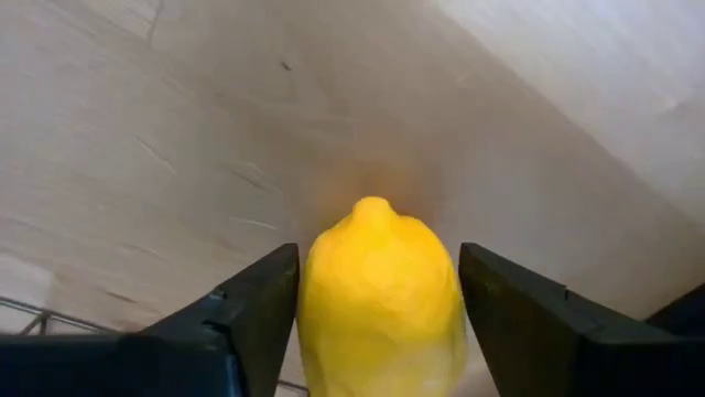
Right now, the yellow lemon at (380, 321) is 3 cm from the gripper tips.
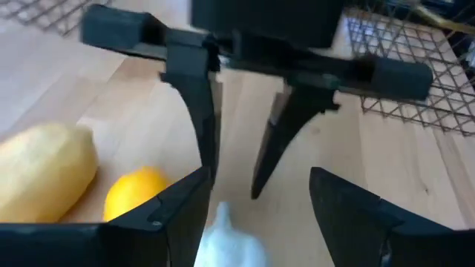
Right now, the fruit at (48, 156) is 14 cm from the gripper tips.
